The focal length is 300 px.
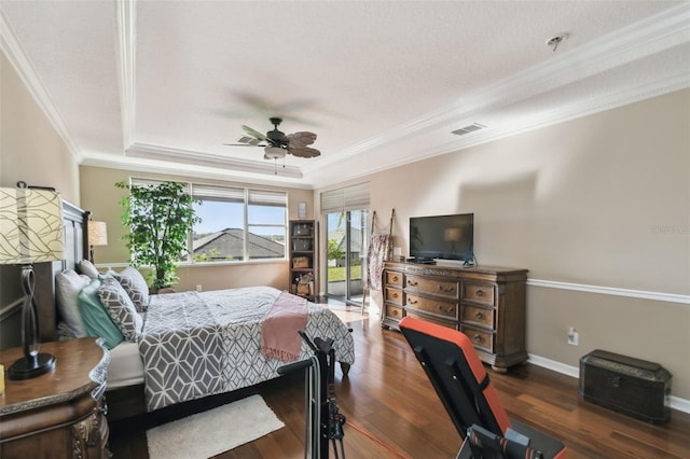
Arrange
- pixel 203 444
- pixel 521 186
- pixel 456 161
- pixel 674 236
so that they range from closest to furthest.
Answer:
pixel 203 444, pixel 674 236, pixel 521 186, pixel 456 161

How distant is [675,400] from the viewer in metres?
2.43

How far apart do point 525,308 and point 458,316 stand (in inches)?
28.5

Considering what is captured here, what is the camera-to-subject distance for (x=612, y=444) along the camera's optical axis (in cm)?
205

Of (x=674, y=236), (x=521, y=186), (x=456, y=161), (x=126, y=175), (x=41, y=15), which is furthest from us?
(x=126, y=175)

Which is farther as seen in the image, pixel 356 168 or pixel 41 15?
pixel 356 168

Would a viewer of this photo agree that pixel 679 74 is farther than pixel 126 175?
No

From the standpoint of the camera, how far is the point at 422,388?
9.12 ft

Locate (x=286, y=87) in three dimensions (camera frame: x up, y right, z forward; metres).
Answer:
(1.34, -0.56, 2.85)

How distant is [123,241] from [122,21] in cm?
424

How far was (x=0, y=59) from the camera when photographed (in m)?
1.78

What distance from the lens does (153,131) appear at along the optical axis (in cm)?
395

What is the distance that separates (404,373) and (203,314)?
209 centimetres

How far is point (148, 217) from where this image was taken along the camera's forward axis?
4613 millimetres

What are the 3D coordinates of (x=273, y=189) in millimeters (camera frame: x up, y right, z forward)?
(900, -1596, 6688)

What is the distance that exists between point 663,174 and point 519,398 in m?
2.25

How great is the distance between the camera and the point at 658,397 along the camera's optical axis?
225 centimetres

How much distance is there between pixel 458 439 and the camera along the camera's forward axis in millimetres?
2102

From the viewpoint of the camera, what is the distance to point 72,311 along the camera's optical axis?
2033mm

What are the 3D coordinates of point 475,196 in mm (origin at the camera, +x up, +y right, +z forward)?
(423, 1687, 3869)

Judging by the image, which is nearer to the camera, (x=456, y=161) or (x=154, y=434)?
(x=154, y=434)

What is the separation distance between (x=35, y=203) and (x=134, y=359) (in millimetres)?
1316

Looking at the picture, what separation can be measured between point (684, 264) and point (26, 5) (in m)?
4.68
